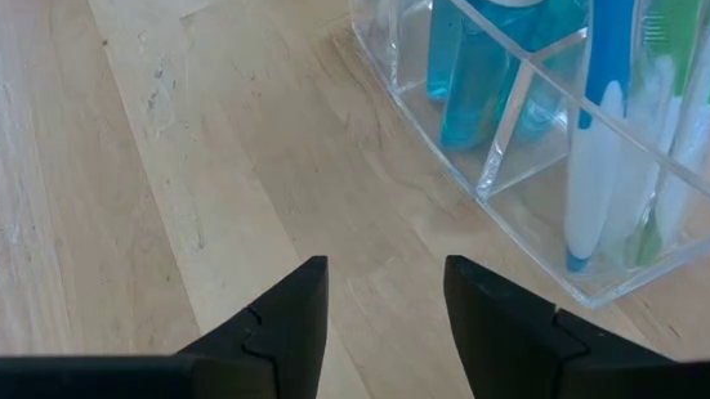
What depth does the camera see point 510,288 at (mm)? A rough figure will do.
84 millimetres.
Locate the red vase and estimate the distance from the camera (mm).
There isn't a red vase in this view.
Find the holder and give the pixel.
653,256
